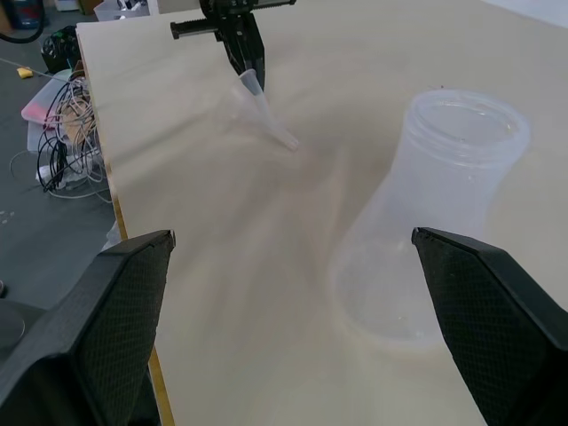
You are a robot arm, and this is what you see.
Could you estimate how far the spot at pixel (302,170) is from the camera?
The spot at pixel (302,170) sits about 12.7 inches away.
Is the spot at pixel (161,149) more distant from the camera than 6.5 inches?
yes
camera to the spot at pixel (231,205) distance pls
That's 11.5 inches.
Depth of the spot at pixel (153,126) from the viewer?
About 15.1 inches.
The spot at pixel (291,308) is less than 4 inches from camera, true?
no
